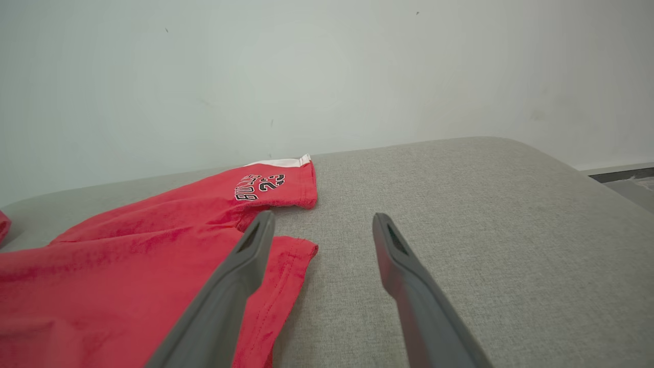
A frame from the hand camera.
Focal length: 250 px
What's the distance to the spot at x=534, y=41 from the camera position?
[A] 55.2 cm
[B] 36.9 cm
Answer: A
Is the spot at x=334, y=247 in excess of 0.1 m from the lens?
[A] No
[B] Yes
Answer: B
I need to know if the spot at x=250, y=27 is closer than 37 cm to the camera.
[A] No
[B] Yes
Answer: A
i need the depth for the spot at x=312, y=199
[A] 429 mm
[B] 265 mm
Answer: B
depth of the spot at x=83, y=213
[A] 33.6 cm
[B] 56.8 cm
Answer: A
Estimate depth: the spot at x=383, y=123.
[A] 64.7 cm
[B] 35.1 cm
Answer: A
